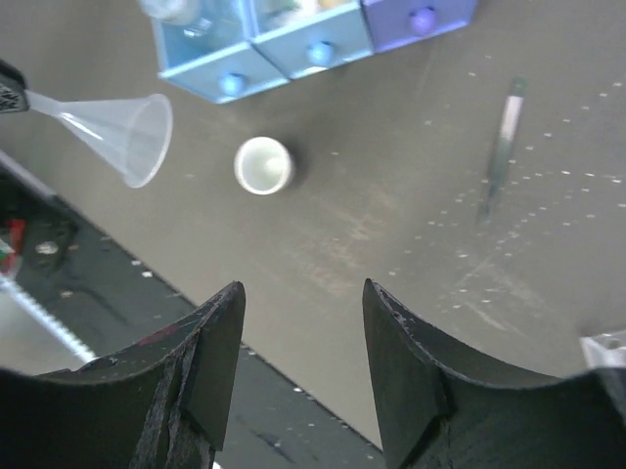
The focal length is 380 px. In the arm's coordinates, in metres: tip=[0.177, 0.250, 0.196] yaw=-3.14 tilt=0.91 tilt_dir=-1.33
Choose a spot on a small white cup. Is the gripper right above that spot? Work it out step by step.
Small white cup: pixel (264, 163)
Spot straight below the gripper: (368, 262)
Gap right in the image ≈ -0.087 m
Gap up in the image ≈ 0.084 m
Image right, in the arm's axes = (cos(yaw), sin(yaw)) = (cos(-3.14), sin(-3.14)) = (-1.000, -0.002)
Image up, in the arm's axes = (-sin(yaw), cos(yaw)) = (0.002, -1.000)
Move = gap right × image right + gap up × image up = -0.087 × (-1.000, -0.002) + 0.084 × (0.002, -1.000) = (0.087, -0.084) m
Target = tip + move = (0.177, 0.250) + (0.087, -0.084) = (0.264, 0.166) m
Length of the move = √(0.087² + (-0.084)²) = 0.121 m
Lined up (within 0.02 m)? 0.121 ≥ 0.02, so no
